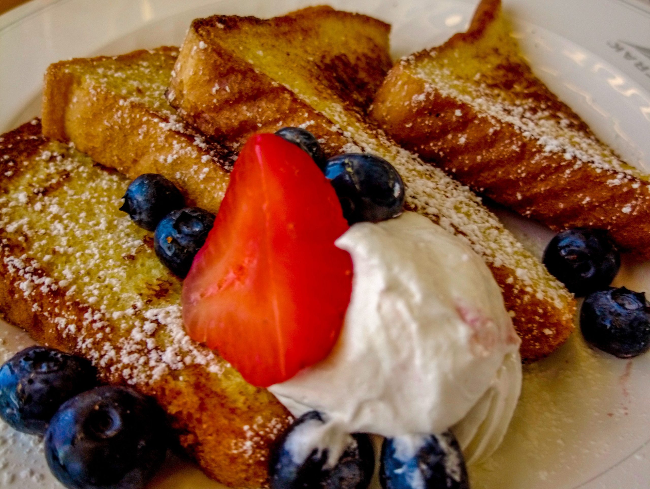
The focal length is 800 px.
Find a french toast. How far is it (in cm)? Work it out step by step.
Position in the image: (329, 108)
Edge pixels: (196, 20), (573, 313)
Span in pixels = sqrt((573 - 196)^2 + (313 - 20)^2) = 477 px
Real span ≈ 9.8 cm
Depth = focal length * real span / span in pixels = 800 * 9.8 / 477 = 16.4 cm
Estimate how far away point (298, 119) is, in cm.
16.0
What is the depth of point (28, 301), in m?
0.152
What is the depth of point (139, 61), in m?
0.189
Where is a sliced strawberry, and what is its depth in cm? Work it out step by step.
Position in the image: (270, 266)
Edge pixels: (259, 383), (284, 140)
Span in pixels = sqrt((284 - 259)^2 + (383 - 140)^2) = 244 px
Real span ≈ 3.9 cm
Depth = focal length * real span / span in pixels = 800 * 3.9 / 244 = 12.8 cm
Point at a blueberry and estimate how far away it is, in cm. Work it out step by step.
Position in the image: (366, 186)
Edge pixels: (329, 158), (400, 213)
Span in pixels = sqrt((400 - 329)^2 + (213 - 158)^2) = 90 px
Real span ≈ 1.6 cm
Depth = focal length * real span / span in pixels = 800 * 1.6 / 90 = 14.2 cm
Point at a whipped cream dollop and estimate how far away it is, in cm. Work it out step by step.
Position in the image: (417, 343)
Edge pixels: (405, 212), (423, 432)
Span in pixels = sqrt((423 - 405)^2 + (432 - 212)^2) = 221 px
Real span ≈ 3.5 cm
Depth = focal length * real span / span in pixels = 800 * 3.5 / 221 = 12.7 cm
